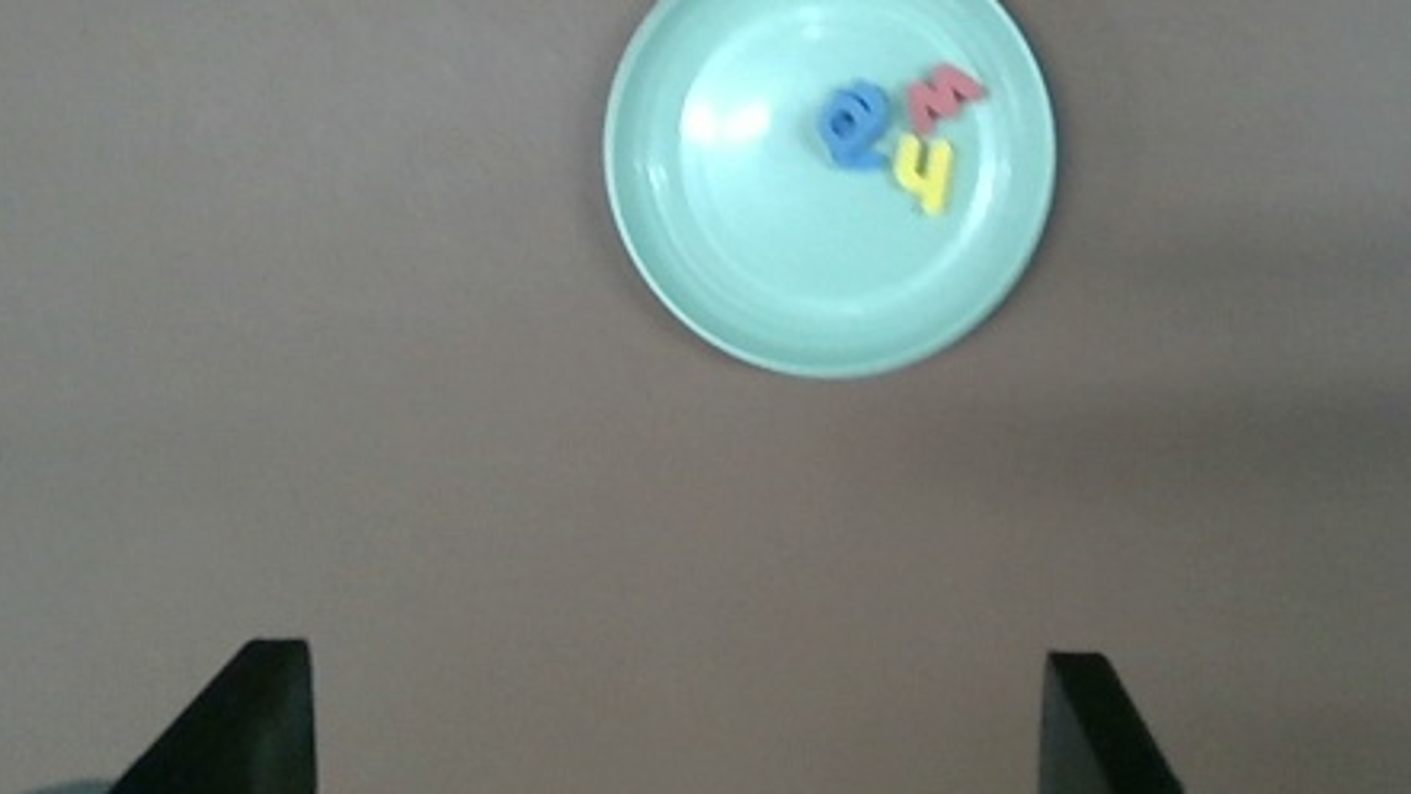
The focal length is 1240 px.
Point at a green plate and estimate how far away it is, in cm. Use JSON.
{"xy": [807, 264], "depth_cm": 57.4}
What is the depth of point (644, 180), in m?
0.568
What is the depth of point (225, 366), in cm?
60.6
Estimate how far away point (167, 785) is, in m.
0.120
